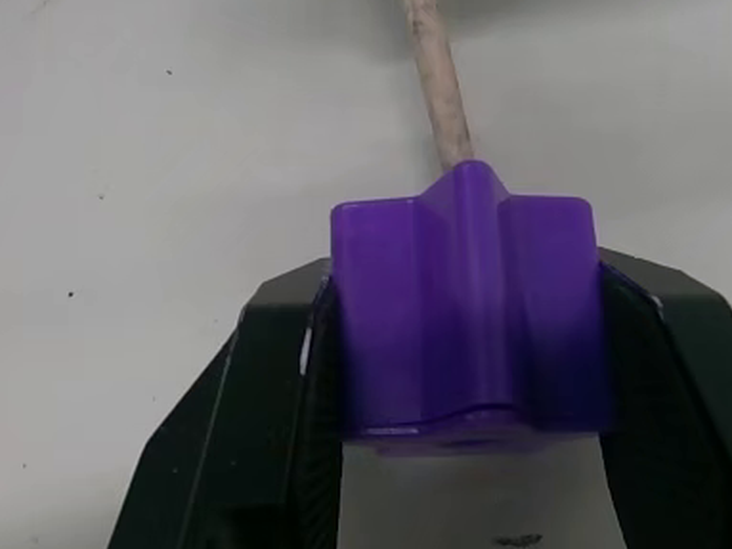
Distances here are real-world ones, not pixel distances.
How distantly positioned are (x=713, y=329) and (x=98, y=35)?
104mm

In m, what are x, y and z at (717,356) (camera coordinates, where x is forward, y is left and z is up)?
(0.068, -0.032, -0.008)

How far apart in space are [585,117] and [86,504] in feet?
0.298

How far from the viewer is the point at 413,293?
84 mm

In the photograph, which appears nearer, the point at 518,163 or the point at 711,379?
the point at 711,379

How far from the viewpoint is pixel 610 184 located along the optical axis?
11.2 centimetres

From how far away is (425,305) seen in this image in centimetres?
8.3

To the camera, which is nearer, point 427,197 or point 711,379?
point 711,379

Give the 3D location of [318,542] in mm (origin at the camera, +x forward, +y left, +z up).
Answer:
(70, 4, -24)

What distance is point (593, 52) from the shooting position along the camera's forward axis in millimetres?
119

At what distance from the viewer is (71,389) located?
0.345 feet

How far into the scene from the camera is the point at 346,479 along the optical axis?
9.9 cm

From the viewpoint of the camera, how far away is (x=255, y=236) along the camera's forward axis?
0.111 m

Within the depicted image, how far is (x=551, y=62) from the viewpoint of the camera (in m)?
0.119

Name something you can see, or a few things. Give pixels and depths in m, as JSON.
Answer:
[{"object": "purple plastic cube", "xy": [471, 320], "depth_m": 0.077}]

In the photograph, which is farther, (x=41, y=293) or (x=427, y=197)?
(x=41, y=293)

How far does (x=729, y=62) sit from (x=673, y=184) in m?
0.025

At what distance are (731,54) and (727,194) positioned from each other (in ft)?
0.084
